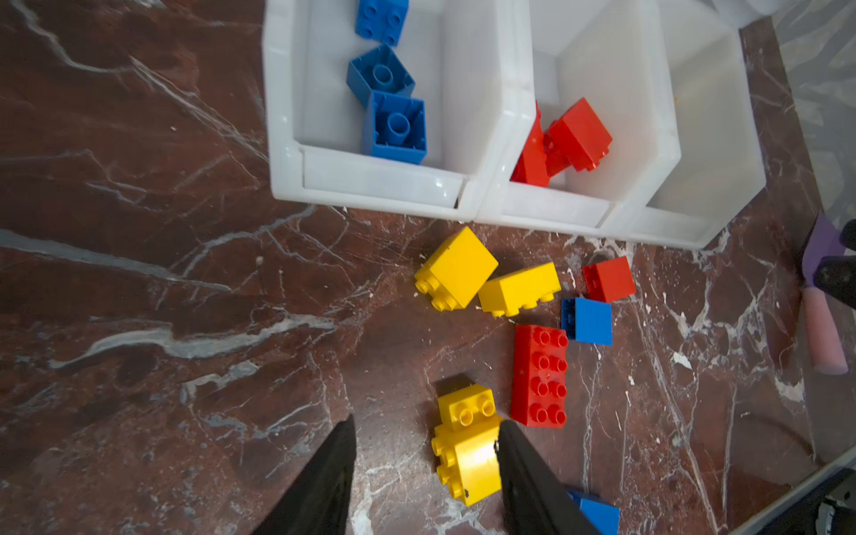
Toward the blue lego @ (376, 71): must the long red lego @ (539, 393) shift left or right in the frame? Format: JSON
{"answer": "left"}
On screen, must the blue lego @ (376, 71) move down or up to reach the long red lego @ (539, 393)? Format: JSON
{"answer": "down"}
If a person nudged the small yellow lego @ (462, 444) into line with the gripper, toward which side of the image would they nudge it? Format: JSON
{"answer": "left"}
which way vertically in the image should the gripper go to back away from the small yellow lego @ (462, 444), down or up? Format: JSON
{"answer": "up"}
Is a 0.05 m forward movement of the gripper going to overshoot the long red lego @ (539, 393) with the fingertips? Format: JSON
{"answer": false}
